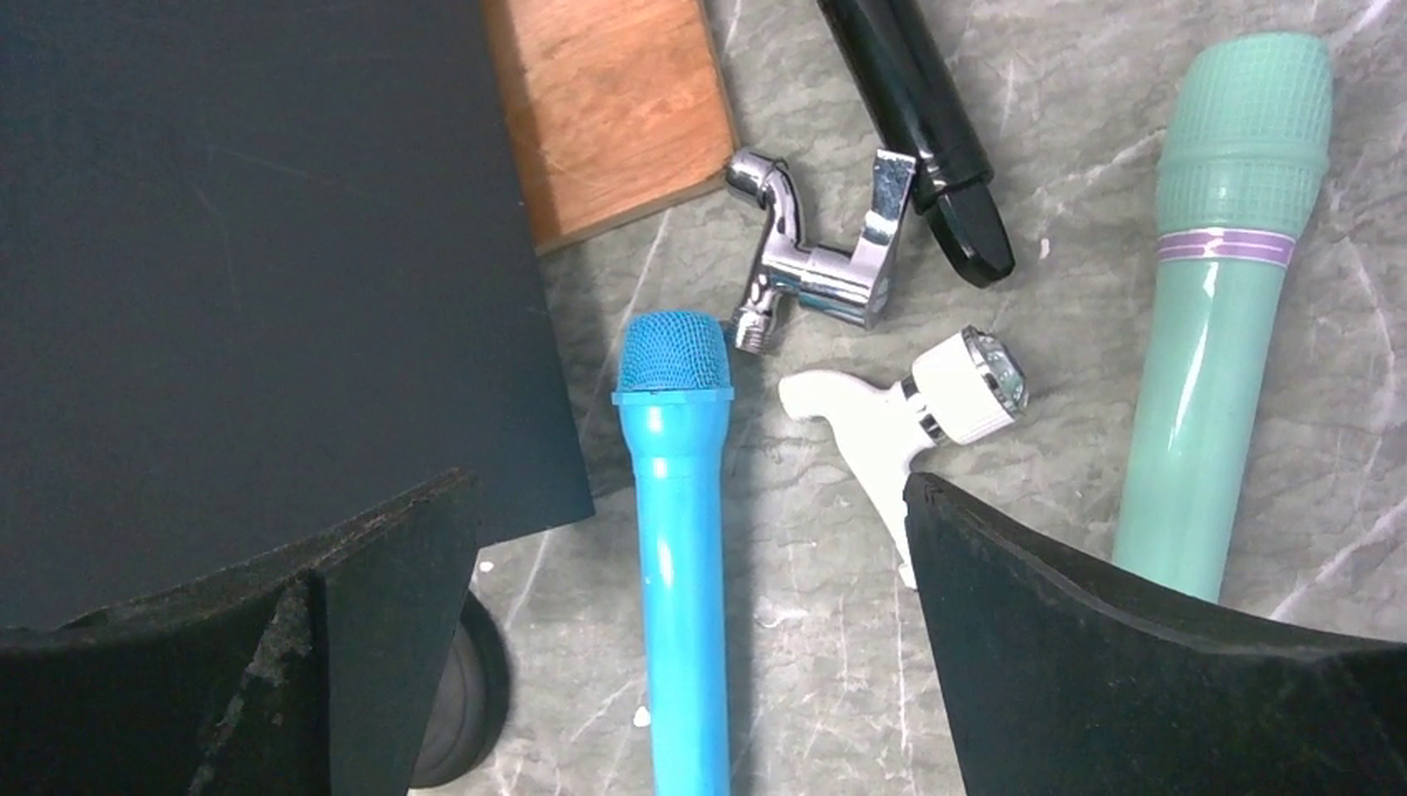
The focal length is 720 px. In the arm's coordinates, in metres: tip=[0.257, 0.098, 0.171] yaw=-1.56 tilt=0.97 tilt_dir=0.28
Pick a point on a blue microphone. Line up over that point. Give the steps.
Blue microphone: at (671, 397)
Spot straight below the gripper: (844, 457)
Gap right in the picture ≈ -0.056 m
Gap up in the picture ≈ 0.024 m
Picture right, in the arm's axes = (cos(yaw), sin(yaw)) = (cos(-1.56), sin(-1.56)) = (0.011, -1.000)
Picture up, in the arm's axes = (-sin(yaw), cos(yaw)) = (1.000, 0.011)
Move = gap right × picture right + gap up × picture up = -0.056 × (0.011, -1.000) + 0.024 × (1.000, 0.011) = (0.023, 0.056) m
New position = tip + move = (0.257, 0.098) + (0.023, 0.056) = (0.280, 0.154) m
Distance to move = √(0.023² + 0.056²) = 0.061 m
Lined up already (within 0.02 m)? 0.061 ≥ 0.02, so no
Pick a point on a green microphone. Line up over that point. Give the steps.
Green microphone: at (1243, 165)
Spot straight below the gripper: (844, 457)
Gap right in the picture ≈ 0.131 m
Gap up in the picture ≈ 0.092 m
Picture right, in the arm's axes = (cos(yaw), sin(yaw)) = (cos(-1.56), sin(-1.56)) = (0.011, -1.000)
Picture up, in the arm's axes = (-sin(yaw), cos(yaw)) = (1.000, 0.011)
Move = gap right × picture right + gap up × picture up = 0.131 × (0.011, -1.000) + 0.092 × (1.000, 0.011) = (0.093, -0.130) m
New position = tip + move = (0.257, 0.098) + (0.093, -0.130) = (0.350, -0.032) m
Distance to move = √(0.093² + (-0.130)²) = 0.160 m
Lined up already (within 0.02 m)? 0.160 ≥ 0.02, so no
